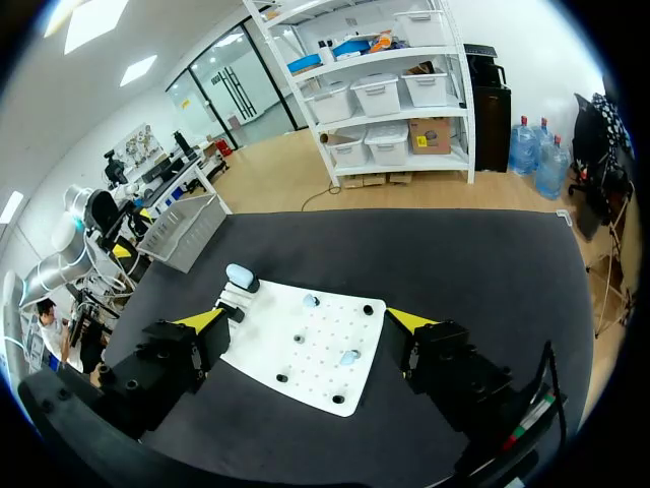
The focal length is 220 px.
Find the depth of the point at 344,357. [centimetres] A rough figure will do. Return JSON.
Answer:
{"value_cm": 23}
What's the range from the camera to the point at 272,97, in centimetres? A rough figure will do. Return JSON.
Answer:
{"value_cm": 310}
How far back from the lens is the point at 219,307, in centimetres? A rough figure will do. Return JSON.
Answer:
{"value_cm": 33}
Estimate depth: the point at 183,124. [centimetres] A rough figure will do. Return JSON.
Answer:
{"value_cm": 380}
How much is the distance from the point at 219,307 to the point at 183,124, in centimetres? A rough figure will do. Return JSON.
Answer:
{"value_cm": 523}
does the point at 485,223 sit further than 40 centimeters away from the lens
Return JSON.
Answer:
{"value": false}
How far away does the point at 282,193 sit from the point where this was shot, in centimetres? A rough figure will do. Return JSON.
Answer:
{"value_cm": 213}
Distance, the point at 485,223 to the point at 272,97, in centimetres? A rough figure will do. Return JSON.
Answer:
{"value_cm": 383}
